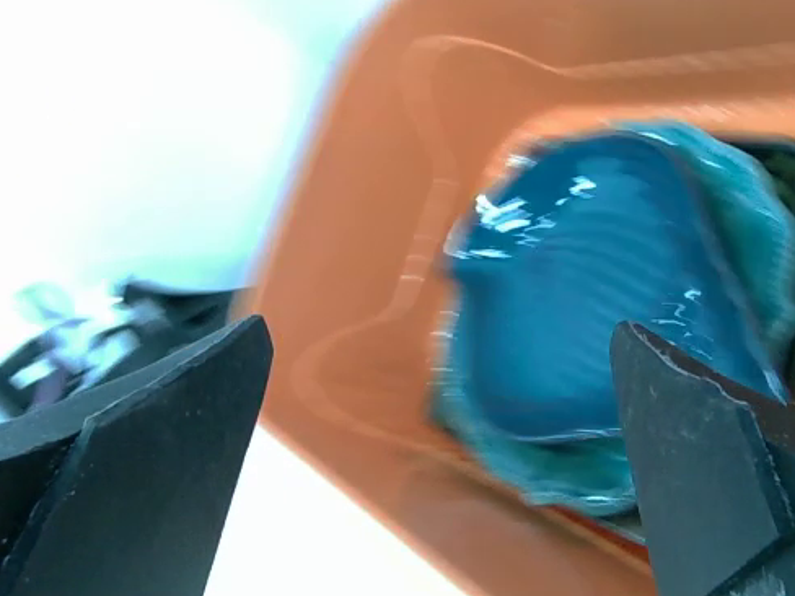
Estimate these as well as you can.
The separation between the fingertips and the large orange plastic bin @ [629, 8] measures 24.2 cm.
